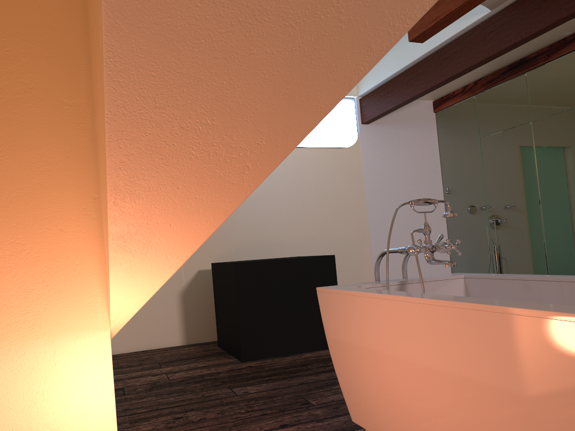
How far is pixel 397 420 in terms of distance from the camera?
5.79 ft

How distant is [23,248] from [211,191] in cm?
83

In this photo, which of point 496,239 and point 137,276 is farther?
point 496,239

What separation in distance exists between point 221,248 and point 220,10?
4.21 metres

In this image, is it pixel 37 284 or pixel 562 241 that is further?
pixel 562 241

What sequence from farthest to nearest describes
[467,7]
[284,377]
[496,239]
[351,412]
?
[496,239]
[284,377]
[467,7]
[351,412]

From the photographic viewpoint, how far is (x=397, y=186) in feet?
18.8

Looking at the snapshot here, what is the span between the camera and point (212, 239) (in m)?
4.91

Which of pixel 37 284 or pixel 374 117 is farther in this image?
pixel 374 117

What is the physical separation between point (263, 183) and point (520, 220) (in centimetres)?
259

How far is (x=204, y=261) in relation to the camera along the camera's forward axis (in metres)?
4.87

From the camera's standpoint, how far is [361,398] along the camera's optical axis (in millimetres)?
1991

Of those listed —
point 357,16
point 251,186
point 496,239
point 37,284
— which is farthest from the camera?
point 496,239

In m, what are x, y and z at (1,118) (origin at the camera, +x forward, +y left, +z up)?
(1.64, 0.94, 0.39)

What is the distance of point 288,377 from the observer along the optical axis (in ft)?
10.7

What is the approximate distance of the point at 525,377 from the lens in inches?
46.7

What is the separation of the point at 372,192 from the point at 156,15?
4967 millimetres

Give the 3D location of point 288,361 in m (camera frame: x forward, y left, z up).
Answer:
(3.74, -0.01, -0.95)

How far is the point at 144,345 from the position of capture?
4636mm

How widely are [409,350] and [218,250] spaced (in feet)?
11.4

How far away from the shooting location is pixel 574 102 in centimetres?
431

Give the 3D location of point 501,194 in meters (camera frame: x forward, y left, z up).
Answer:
(5.12, -2.20, 0.42)

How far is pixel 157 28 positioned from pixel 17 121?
111cm
